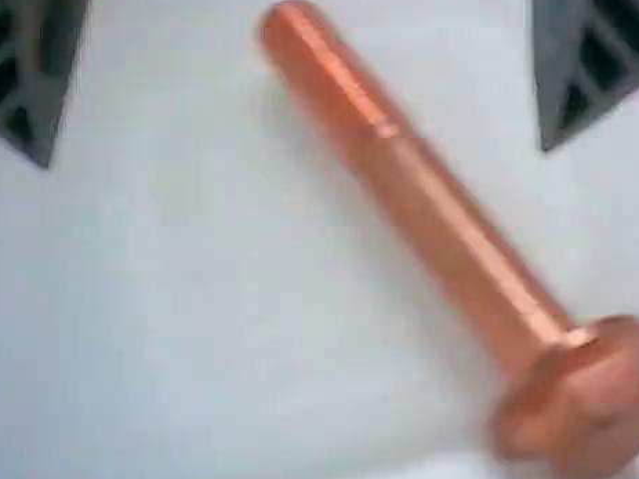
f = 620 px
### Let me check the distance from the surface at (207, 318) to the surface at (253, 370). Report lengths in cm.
2.2

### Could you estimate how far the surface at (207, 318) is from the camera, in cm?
18.5

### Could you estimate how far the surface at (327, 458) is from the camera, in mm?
204

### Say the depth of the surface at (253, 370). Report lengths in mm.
192

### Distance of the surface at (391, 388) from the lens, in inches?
7.7

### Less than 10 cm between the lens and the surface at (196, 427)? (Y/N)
N

